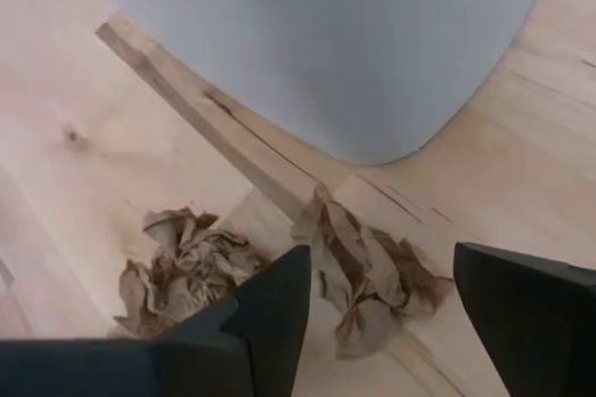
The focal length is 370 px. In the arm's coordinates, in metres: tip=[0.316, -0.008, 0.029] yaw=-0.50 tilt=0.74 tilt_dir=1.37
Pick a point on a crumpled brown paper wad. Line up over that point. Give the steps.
Crumpled brown paper wad: pixel (362, 270)
Spot straight below the gripper: (397, 271)
Error right in the image ≈ -0.013 m
Error up in the image ≈ 0.001 m
Image right, in the arm's axes = (cos(yaw), sin(yaw)) = (cos(-0.50), sin(-0.50)) = (0.878, -0.479)
Image up, in the arm's axes = (-sin(yaw), cos(yaw)) = (0.479, 0.878)
Move = error right · image right + error up · image up = -0.013 · (0.878, -0.479) + 0.001 · (0.479, 0.878) = (-0.011, 0.007) m
New position = tip + move = (0.316, -0.008) + (-0.011, 0.007) = (0.305, -0.001) m
Length of the move = √((-0.011)² + 0.007²) = 0.013 m
Already lined up (within 0.02 m)? 0.013 < 0.02, so yes
